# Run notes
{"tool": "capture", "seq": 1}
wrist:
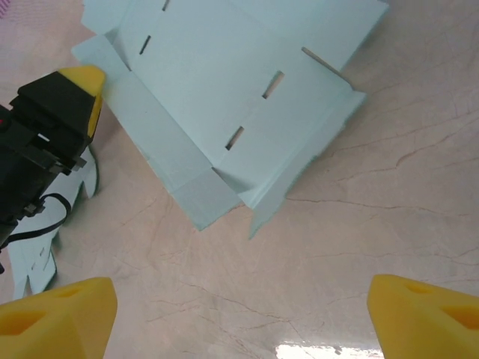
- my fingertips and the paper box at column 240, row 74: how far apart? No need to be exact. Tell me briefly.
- 0.17 m in a straight line.
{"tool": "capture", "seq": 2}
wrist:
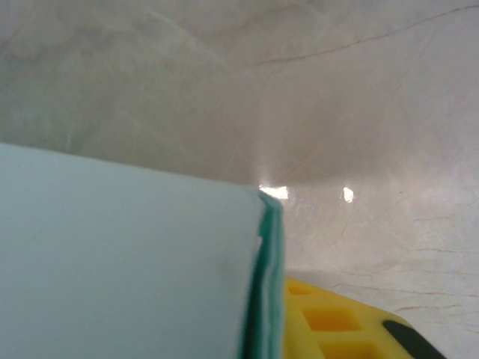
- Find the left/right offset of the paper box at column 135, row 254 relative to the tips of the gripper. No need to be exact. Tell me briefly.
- 0.04 m left, approximately.
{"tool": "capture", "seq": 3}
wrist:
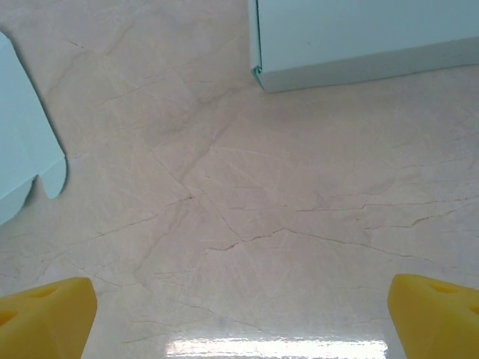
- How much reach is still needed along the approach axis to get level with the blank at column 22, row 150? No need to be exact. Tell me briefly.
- 0.22 m more.
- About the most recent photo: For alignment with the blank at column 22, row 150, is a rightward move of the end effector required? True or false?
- False
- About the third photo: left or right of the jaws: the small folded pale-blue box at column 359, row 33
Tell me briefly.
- Right!
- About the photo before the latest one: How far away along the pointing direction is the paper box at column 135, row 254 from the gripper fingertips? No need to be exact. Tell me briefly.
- 0.01 m or so.
